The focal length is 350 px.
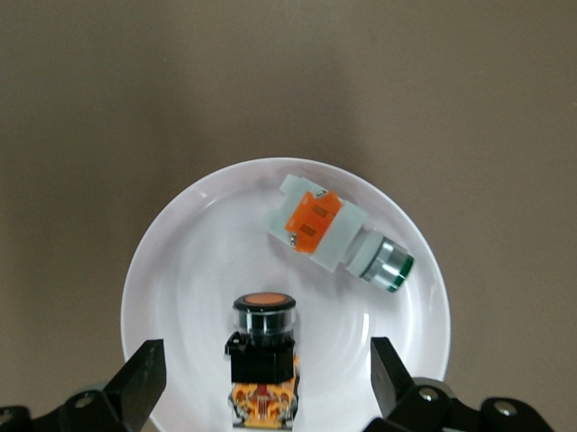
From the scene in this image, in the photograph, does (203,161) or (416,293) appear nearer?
(416,293)

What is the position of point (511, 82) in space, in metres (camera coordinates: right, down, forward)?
(0.131, -0.080, 0.204)

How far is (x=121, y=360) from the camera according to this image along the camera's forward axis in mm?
219

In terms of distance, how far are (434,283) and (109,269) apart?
0.647 ft

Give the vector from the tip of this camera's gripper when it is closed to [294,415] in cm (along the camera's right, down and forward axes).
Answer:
(1.3, 4.9, 2.6)

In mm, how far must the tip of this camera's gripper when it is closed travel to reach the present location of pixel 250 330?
21

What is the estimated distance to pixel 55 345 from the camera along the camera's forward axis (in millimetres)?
224

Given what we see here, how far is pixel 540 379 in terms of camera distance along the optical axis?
0.642 ft

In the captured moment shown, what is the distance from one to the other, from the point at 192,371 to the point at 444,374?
0.144 m

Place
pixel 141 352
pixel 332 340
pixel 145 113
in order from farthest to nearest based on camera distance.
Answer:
1. pixel 145 113
2. pixel 332 340
3. pixel 141 352

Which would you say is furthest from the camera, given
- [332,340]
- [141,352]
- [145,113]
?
[145,113]

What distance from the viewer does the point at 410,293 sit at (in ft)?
0.644

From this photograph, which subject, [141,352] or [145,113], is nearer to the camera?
[141,352]

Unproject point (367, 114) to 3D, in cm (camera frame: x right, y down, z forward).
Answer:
(4.7, -6.3, 21.2)

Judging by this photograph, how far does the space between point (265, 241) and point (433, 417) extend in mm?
136

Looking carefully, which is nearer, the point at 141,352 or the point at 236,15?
the point at 141,352

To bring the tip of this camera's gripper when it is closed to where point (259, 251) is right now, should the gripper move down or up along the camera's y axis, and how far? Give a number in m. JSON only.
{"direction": "up", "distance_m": 0.039}

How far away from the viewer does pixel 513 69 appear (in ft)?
0.671

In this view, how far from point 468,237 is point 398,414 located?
0.461 ft

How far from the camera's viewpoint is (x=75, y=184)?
0.227 metres

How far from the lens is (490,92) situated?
20.5cm

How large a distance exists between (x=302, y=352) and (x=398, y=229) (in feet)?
0.298

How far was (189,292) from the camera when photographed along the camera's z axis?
0.701ft

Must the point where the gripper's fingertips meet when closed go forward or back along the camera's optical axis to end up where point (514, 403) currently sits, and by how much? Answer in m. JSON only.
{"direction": "back", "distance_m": 0.069}

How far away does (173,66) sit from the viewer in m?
0.224

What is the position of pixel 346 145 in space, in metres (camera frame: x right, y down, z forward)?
(0.034, -0.044, 0.212)

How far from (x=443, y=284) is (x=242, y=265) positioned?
114mm
